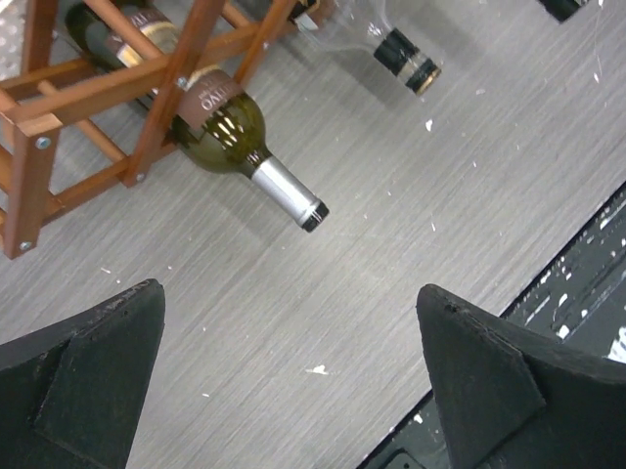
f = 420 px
How far is the bottle at pixel (217, 127) beyond where the jaws currently end, along the gripper axis? No need to be exact. Answer: I'd say 8 inches.
What side-to-side motion aligns the claw with the bottle at pixel (217, 127)? No need to be exact. Answer: 2 inches to the left or so.
